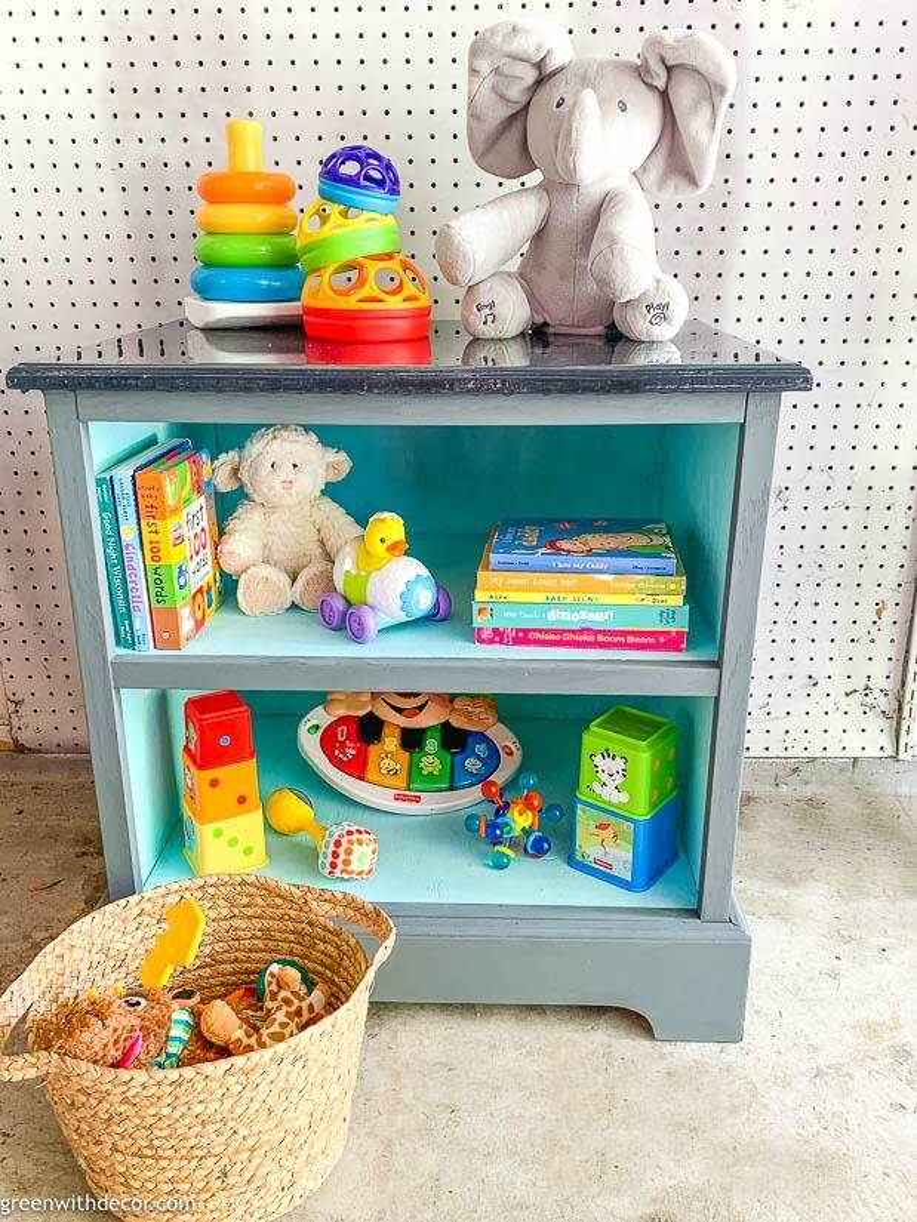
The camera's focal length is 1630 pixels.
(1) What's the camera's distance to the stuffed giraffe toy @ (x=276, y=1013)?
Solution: 146.3 centimetres from the camera.
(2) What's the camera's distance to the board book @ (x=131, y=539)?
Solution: 149.8 centimetres from the camera.
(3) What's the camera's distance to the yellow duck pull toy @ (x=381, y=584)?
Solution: 154.3 centimetres from the camera.
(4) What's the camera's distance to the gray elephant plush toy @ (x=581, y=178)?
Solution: 153.9 centimetres from the camera.
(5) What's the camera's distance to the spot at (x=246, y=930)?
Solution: 155.0 centimetres from the camera.
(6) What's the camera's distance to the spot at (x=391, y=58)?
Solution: 172.0 centimetres from the camera.
